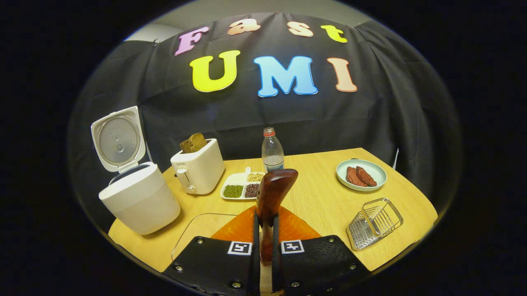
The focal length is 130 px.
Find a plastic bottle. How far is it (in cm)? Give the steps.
Pixel: (272, 154)
Endpoints: (261, 151), (282, 147)
Size in the image = sqrt((282 - 261)^2 + (151 - 147)^2) = 21 px
Real size ≈ 5.7 cm
Depth = focal length * real size / size in the image = 130 * 5.7 / 21 = 35.3 cm
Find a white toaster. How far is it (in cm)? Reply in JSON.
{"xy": [198, 170], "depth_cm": 38.0}
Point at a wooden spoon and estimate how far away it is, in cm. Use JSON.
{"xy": [274, 187], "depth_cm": 9.1}
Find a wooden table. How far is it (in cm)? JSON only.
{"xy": [321, 201], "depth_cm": 32.9}
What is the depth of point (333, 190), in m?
0.36
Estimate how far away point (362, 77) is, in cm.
57.9
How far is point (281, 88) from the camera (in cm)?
65.9
